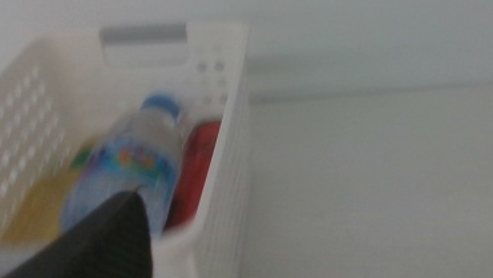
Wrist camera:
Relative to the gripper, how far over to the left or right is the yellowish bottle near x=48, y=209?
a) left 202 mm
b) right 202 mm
a
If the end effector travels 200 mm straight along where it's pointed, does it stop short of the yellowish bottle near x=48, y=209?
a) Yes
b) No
a
